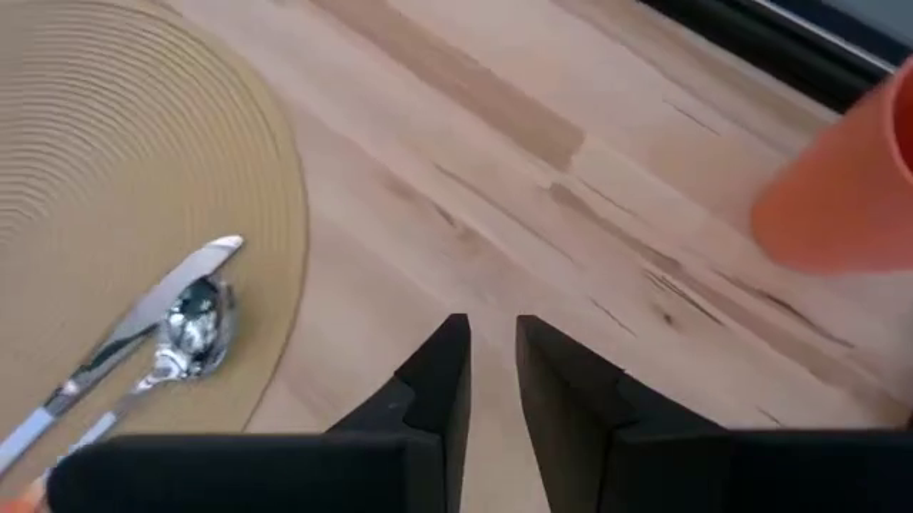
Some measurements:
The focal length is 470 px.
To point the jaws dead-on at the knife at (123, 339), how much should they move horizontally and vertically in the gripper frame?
19.1 cm left, 7.4 cm down.

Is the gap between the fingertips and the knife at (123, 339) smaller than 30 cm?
Yes.

